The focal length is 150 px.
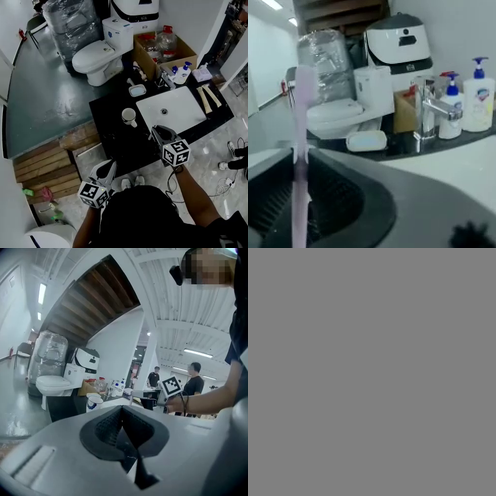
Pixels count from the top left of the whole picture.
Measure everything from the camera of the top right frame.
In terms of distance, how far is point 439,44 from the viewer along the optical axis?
128.6cm

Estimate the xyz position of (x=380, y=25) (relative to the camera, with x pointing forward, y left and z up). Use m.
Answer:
(1.260, -0.139, 0.851)

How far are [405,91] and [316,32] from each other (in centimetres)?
94.4

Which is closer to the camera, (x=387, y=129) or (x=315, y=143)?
(x=315, y=143)

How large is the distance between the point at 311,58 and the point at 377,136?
1136 mm

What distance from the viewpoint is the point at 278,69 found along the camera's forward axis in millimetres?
3374

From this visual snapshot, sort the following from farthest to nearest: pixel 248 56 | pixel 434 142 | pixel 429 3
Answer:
pixel 248 56, pixel 429 3, pixel 434 142

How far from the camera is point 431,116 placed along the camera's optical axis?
1.491 ft

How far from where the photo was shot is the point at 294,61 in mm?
4568

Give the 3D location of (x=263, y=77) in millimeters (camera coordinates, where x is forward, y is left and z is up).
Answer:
(2635, 2273, 900)

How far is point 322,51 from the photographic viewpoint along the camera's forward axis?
1.235 meters

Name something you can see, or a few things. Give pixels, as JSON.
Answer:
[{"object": "pink toothbrush", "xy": [299, 148]}]

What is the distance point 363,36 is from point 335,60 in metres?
0.474

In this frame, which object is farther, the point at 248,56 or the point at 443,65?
the point at 248,56

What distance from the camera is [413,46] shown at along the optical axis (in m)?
1.295

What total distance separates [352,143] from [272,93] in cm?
350.8

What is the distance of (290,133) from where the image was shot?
180.5cm

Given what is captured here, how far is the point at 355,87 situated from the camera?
4.781 feet
